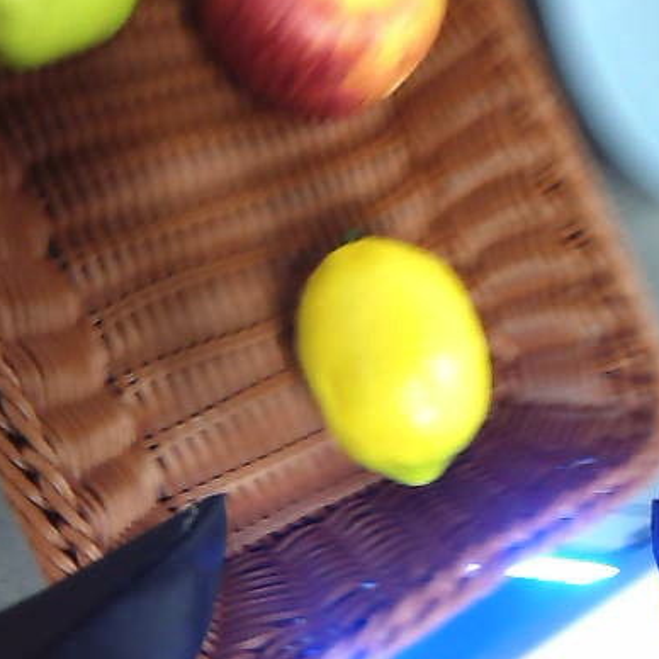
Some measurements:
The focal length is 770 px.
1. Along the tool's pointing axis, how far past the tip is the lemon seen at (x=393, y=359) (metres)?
Around 0.10 m forward.
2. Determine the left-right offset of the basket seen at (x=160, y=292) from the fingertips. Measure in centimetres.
That's 9 cm left.
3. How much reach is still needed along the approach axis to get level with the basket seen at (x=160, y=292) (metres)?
It's 0.13 m.
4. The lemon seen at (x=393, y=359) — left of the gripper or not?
yes
